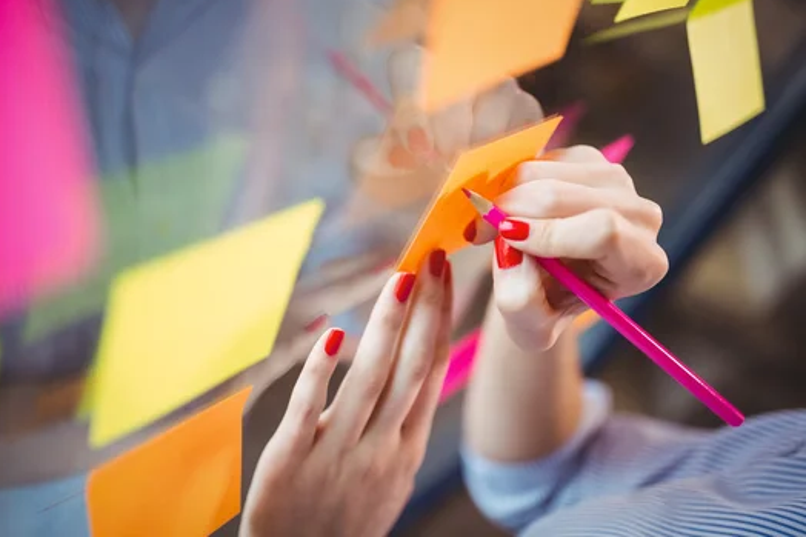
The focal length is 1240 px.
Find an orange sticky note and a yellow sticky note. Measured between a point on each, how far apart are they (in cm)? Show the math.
Orange sticky note: at (476, 179), depth ≈ 48.3 cm
Yellow sticky note: at (194, 320), depth ≈ 41.0 cm
Difference in the image plane ≈ 11.3 cm
Depth difference = 48.3 - 41.0 = 7.3 cm
Straight-line distance = sqrt(difference in the image plane^2 + depth difference^2) = sqrt(11.3^2 + 7.3^2) = 13.5 cm
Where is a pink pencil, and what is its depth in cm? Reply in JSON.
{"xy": [623, 322], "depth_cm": 48.2}
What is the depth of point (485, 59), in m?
0.469
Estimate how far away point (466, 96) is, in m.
0.469
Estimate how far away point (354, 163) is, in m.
0.443
